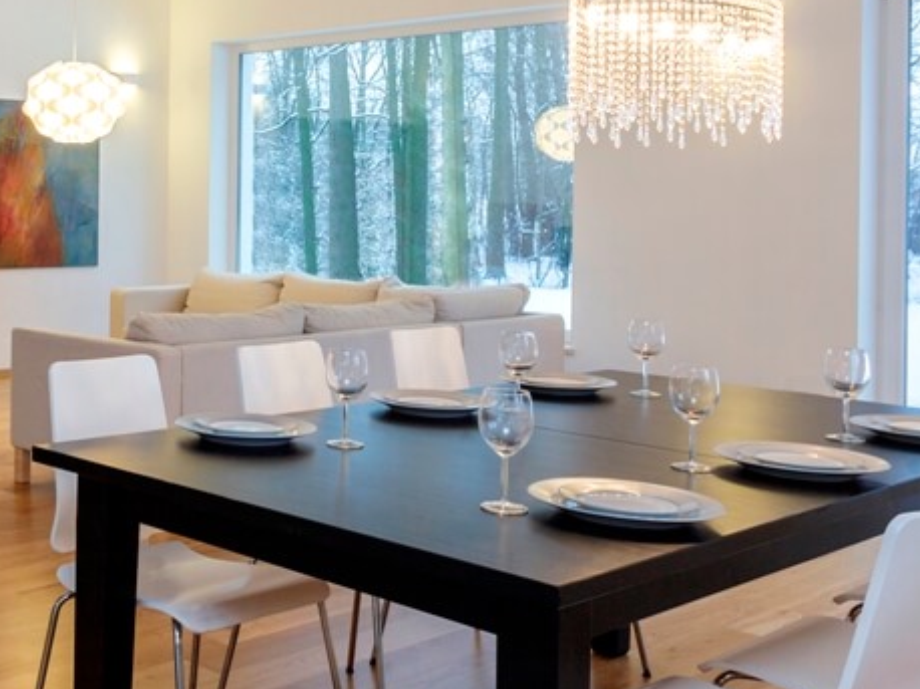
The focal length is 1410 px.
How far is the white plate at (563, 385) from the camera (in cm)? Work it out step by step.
Opposite edges: (521, 384), (617, 386)
Actual span ≈ 24.2 cm
Span in the image = √((617 - 521)² + (386 - 384)²) = 96 px
Depth = focal length × actual span / span in the image = 1410 × 24.2 / 96 = 355.4 cm
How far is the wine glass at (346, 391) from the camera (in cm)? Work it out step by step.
Opposite edges: (348, 347), (346, 451)
Actual span ≈ 20.8 cm
Span in the image = √((348 - 346)² + (451 - 347)²) = 104 px
Depth = focal length × actual span / span in the image = 1410 × 20.8 / 104 = 282.0 cm
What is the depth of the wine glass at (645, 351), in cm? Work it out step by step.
Opposite edges: (646, 319), (646, 399)
Actual span ≈ 18.9 cm
Span in the image = 399 - 319 = 80 px
Depth = focal length × actual span / span in the image = 1410 × 18.9 / 80 = 333.1 cm
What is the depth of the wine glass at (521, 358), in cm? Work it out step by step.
Opposite edges: (520, 329), (520, 387)
Actual span ≈ 13.2 cm
Span in the image = 387 - 329 = 58 px
Depth = focal length × actual span / span in the image = 1410 × 13.2 / 58 = 320.9 cm
